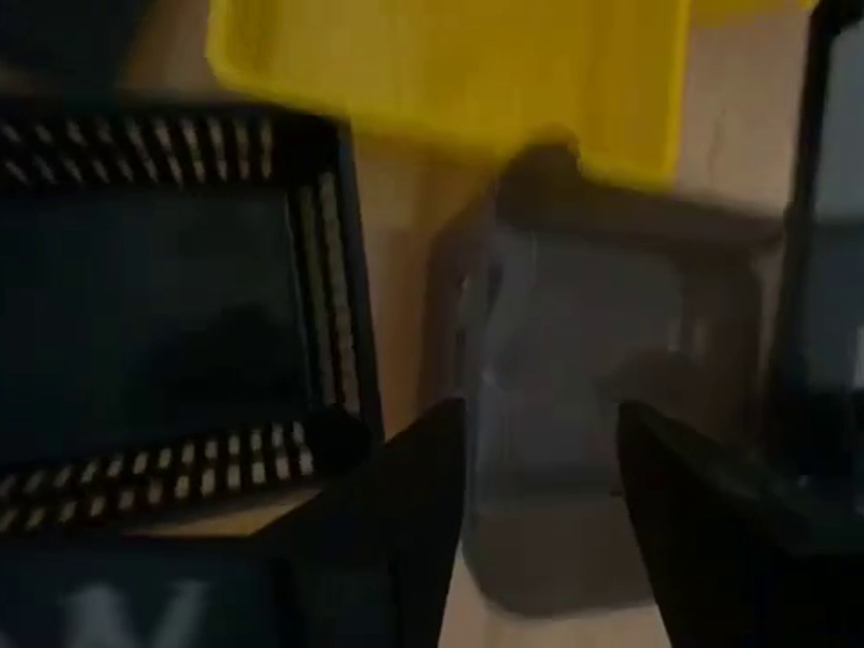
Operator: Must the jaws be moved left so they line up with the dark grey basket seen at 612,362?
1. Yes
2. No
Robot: 2
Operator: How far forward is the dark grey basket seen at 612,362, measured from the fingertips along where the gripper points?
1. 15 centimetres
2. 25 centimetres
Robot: 1
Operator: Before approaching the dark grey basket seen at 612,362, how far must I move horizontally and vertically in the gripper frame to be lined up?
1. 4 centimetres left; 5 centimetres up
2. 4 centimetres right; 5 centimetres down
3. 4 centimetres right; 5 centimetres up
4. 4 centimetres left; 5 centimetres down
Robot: 2
